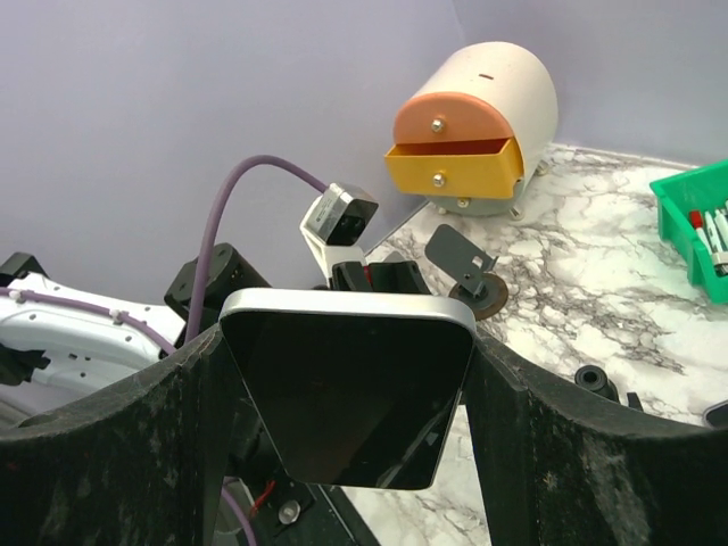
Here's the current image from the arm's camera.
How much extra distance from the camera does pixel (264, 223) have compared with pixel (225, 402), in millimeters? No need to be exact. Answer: Looks like 685 millimeters.
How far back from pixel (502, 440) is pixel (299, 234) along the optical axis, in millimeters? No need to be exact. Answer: Looks like 758 millimeters.
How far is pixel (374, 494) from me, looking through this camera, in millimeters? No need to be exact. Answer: Maybe 553 millimeters.
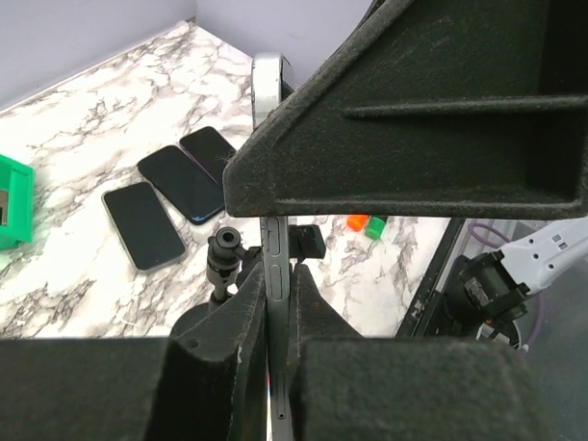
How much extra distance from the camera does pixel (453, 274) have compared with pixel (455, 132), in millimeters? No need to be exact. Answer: Looks like 522 millimeters.
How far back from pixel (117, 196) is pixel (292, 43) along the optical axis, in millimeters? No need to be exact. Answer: Looks like 230 millimeters.
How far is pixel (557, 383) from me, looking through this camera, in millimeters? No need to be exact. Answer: Maybe 545 millimeters.
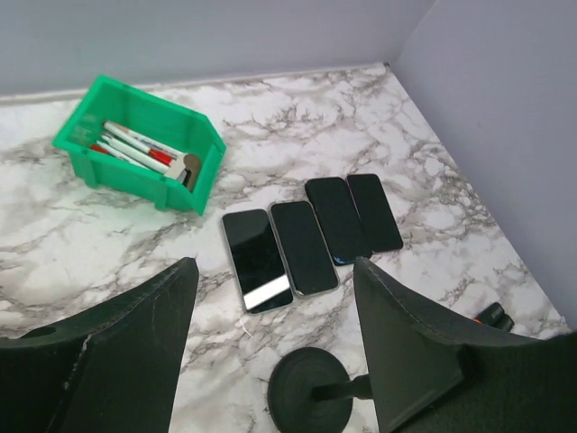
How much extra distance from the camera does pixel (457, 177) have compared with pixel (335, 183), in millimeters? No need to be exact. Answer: Looks like 146 millimeters.
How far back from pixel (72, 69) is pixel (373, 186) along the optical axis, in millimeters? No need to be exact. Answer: Looks like 141 millimeters.
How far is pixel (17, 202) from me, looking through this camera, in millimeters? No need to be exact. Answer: Maybe 419 millimeters.
